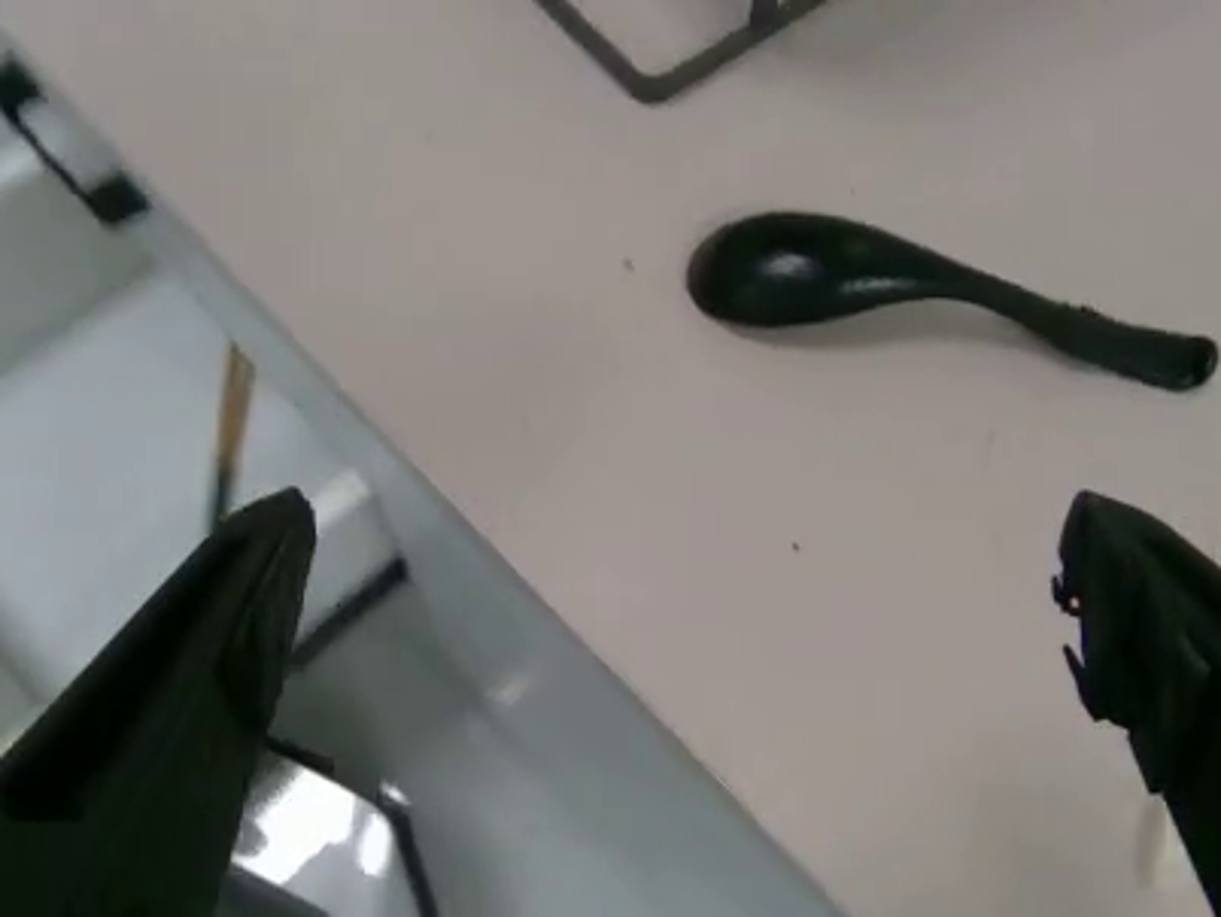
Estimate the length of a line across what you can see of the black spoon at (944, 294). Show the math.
Actual size ≈ 13.9 cm
Endpoints: (694, 257), (1126, 322)
Size in pixels = sqrt((1126 - 694)^2 + (322 - 257)^2) = 437 px
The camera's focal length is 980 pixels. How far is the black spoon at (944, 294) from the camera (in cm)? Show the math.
Depth = focal length * actual size / size in pixels = 980 * 13.9 / 437 = 31.2 cm
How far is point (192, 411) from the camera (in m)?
0.709
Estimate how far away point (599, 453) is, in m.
0.289
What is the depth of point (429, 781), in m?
0.945
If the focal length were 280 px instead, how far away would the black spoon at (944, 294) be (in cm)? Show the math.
Depth = focal length * actual size / size in pixels = 280 * 13.9 / 437 = 8.9 cm
